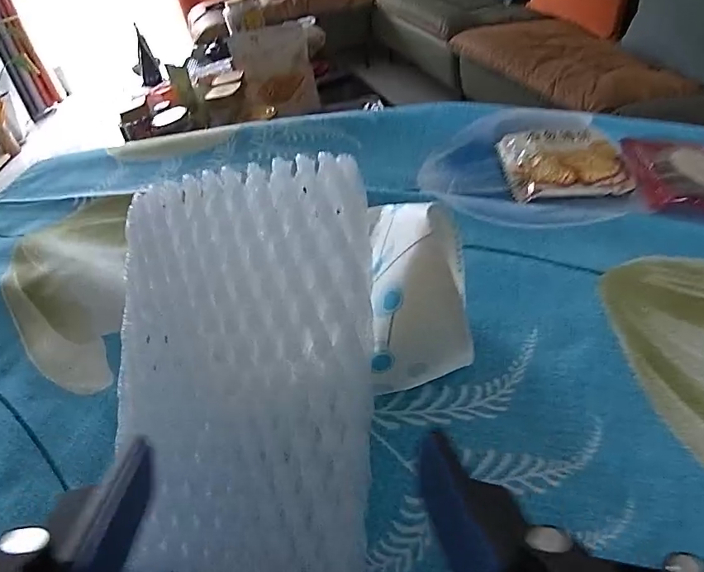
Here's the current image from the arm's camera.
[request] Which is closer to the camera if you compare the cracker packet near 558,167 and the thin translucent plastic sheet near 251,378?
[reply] thin translucent plastic sheet
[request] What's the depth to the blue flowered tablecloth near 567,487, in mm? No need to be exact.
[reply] 132
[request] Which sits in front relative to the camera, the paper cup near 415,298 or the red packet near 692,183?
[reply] paper cup
